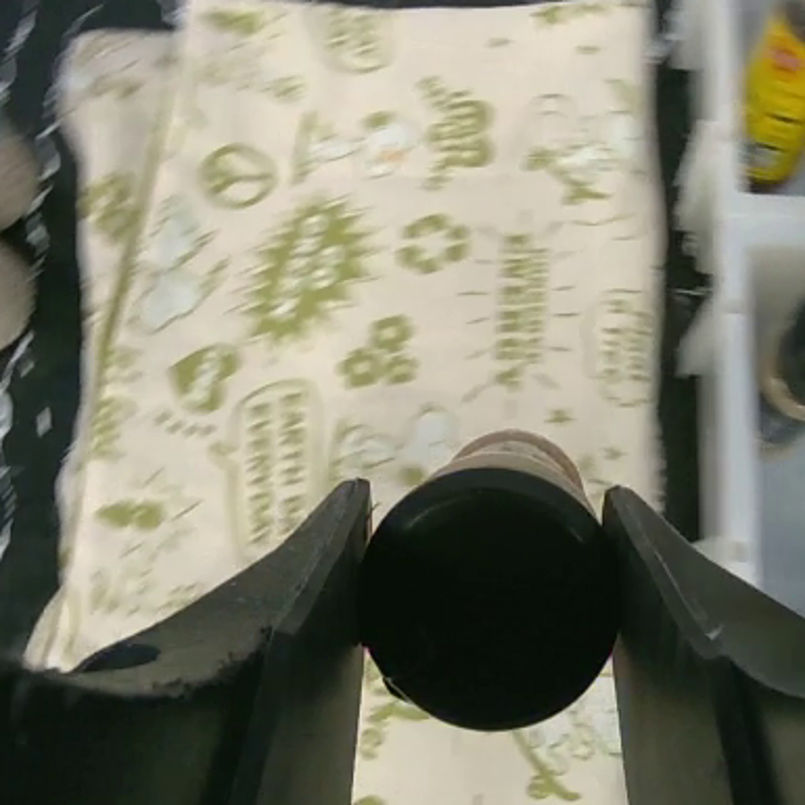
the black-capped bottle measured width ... 1.6 inches.
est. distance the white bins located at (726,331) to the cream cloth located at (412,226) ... 5.7 inches.
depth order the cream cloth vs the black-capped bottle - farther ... The cream cloth.
